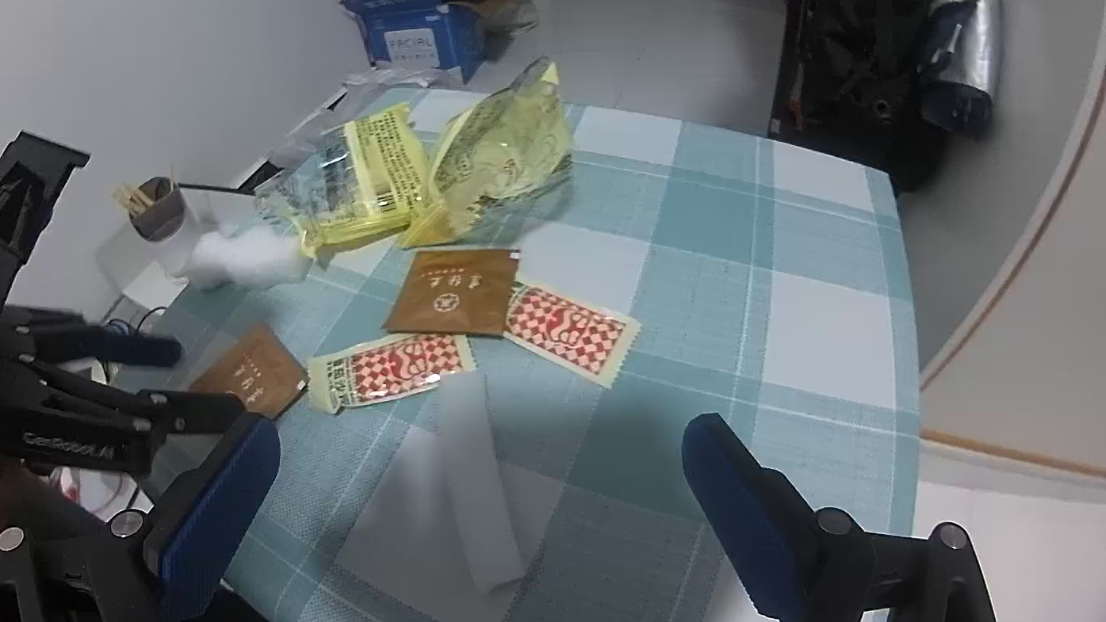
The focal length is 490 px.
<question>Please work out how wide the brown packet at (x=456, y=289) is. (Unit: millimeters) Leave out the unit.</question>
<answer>57</answer>
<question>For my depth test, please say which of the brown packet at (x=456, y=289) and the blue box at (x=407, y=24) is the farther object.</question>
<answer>blue box</answer>
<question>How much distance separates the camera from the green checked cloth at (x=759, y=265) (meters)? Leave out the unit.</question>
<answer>0.221</answer>
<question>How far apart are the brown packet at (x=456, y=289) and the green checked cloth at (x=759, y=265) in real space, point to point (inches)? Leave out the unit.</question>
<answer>6.1</answer>
